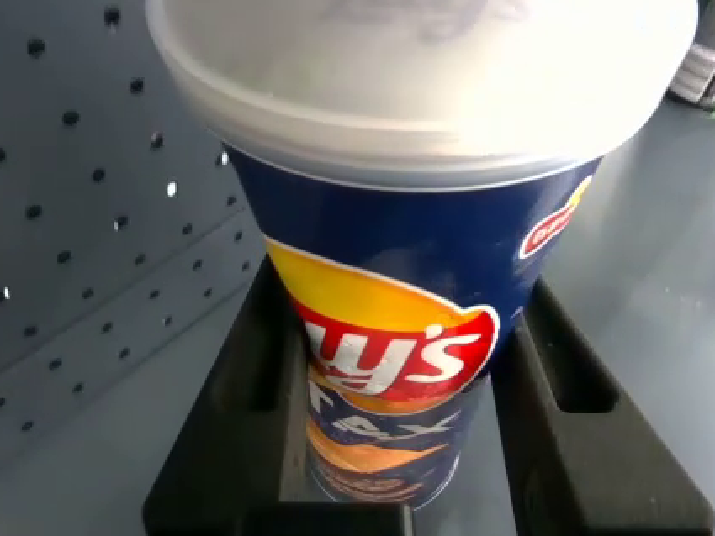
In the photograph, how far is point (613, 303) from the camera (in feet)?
0.94

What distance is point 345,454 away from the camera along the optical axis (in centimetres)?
12.2

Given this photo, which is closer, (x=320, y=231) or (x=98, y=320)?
(x=320, y=231)

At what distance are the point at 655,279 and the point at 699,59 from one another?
0.17m

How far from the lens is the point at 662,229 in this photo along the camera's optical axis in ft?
1.05

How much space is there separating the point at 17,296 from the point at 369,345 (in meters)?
0.18

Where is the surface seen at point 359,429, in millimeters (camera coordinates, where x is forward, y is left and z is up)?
(110, 0, -33)

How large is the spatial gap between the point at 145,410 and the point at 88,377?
0.03m

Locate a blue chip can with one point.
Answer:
[404,207]

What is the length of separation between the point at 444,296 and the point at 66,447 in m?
0.24

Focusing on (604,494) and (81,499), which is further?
(81,499)

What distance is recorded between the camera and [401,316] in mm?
77

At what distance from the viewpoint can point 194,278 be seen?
0.27 meters

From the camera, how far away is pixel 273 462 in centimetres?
7.0

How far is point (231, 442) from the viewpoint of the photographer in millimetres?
72

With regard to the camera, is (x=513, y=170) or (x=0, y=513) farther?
(x=0, y=513)

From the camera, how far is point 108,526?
22.3cm

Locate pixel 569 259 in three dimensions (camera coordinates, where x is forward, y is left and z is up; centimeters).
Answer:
(30.6, -11.9, 0.4)
